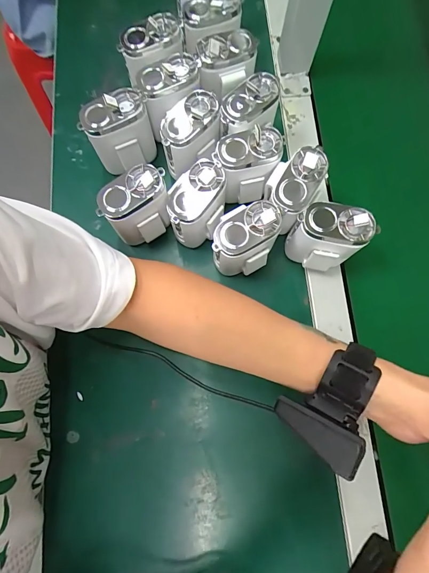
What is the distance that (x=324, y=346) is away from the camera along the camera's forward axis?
25.4cm

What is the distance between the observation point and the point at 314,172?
31.7 cm

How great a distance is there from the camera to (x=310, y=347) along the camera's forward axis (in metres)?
0.256

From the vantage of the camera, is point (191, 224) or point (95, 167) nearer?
point (191, 224)

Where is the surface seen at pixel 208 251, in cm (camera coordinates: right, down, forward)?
(-0.7, -4.2, 39.2)

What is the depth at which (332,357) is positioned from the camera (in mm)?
248

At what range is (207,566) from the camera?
322 mm

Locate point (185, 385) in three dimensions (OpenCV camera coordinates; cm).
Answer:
(-3.0, 10.5, 35.0)

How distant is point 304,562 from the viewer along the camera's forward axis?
33.0cm

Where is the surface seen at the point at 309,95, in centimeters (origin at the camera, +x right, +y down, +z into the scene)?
(12.5, -25.2, 43.3)

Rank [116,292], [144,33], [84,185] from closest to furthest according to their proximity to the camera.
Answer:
[116,292], [144,33], [84,185]

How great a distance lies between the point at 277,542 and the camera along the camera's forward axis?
1.097ft

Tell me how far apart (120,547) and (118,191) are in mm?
348

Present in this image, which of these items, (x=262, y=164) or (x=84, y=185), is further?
(x=84, y=185)

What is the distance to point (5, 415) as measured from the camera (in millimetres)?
231

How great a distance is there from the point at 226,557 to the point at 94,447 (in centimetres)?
17.1

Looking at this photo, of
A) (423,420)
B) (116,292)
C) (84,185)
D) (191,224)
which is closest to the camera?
(423,420)

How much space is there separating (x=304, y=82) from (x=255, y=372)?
1.257 ft

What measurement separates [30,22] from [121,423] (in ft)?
2.581

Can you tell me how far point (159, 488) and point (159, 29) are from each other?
48.1 cm

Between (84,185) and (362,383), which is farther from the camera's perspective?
(84,185)

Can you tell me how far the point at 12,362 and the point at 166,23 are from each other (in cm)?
37.1

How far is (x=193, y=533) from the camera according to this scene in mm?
327
